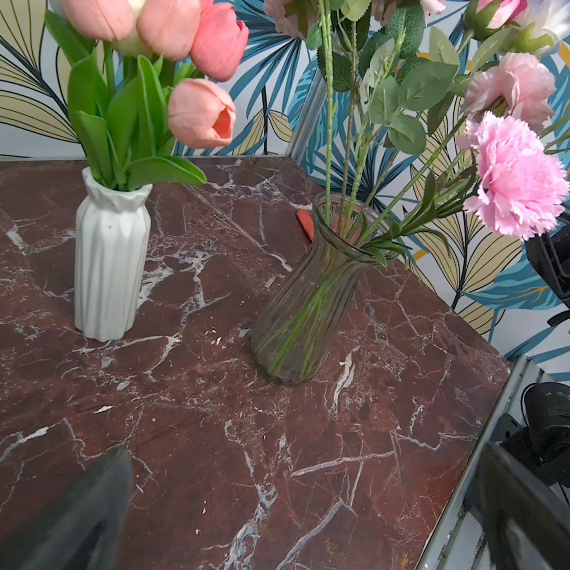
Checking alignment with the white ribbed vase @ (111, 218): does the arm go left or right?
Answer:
left
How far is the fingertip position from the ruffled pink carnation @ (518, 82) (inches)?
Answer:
12.6 in
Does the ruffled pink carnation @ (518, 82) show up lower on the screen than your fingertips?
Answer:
no
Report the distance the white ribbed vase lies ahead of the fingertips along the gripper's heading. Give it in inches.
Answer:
8.7 in
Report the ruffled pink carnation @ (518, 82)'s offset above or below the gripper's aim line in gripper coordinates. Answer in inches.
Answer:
3.2 in up
